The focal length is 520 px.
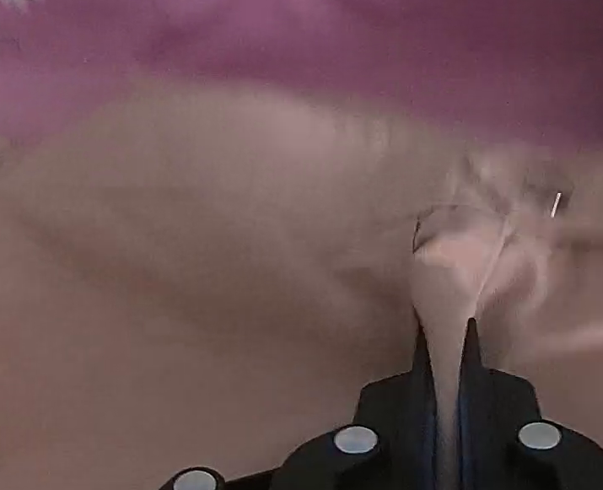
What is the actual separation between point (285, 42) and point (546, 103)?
146mm

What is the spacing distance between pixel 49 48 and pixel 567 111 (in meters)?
0.43

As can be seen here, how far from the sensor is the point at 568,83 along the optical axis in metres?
0.21

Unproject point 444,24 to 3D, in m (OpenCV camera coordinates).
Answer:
(0.064, -0.105, 0.227)

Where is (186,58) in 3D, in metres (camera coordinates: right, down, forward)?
(-0.080, -0.118, 0.325)

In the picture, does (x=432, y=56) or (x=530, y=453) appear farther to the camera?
(x=432, y=56)

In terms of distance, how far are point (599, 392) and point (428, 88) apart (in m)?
0.18

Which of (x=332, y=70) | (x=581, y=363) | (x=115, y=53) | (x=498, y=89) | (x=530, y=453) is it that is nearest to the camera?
(x=530, y=453)

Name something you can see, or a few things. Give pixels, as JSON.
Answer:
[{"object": "trousers", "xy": [145, 267]}]

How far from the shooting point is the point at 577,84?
8.12 inches

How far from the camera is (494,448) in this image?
76 mm

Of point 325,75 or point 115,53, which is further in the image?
point 115,53

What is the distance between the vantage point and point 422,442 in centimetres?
8.0

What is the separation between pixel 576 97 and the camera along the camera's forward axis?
0.676 feet

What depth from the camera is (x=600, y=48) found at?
0.19 meters

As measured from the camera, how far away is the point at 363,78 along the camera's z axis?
26.0cm

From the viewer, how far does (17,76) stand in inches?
14.45
